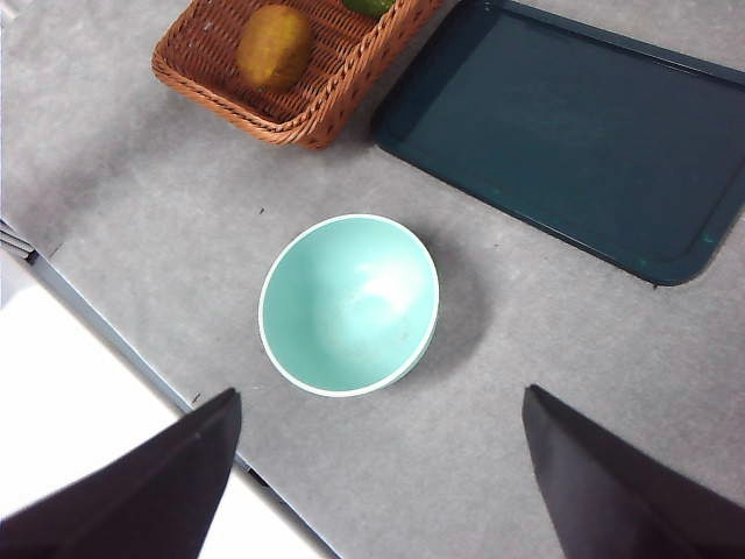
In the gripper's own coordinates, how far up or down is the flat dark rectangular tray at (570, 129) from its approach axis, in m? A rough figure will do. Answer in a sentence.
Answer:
The up/down move of the end effector in its own frame that lines it up with the flat dark rectangular tray at (570, 129) is 0.03 m up.
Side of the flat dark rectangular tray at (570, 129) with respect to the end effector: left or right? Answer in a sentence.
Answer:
In this image, the flat dark rectangular tray at (570, 129) sits on the gripper's right.
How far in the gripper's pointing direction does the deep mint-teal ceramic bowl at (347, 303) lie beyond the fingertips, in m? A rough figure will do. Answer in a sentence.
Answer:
For the fingertips to be even with the deep mint-teal ceramic bowl at (347, 303), the arm must advance 0.25 m.
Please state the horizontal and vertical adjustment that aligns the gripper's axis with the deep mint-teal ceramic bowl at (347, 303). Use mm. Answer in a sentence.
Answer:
In the gripper's own frame, pointing the fingers straight at the deep mint-teal ceramic bowl at (347, 303) calls for a shift of 26 mm to the left and 84 mm down.
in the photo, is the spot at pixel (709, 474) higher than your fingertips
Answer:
No.
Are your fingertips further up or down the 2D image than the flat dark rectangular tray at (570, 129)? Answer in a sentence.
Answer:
The fingertips are further down in the 2D image.
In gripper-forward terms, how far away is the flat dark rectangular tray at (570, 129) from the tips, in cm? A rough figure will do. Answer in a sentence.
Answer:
In the gripper's forward direction, the gap from the tips to the flat dark rectangular tray at (570, 129) measures 29 cm.
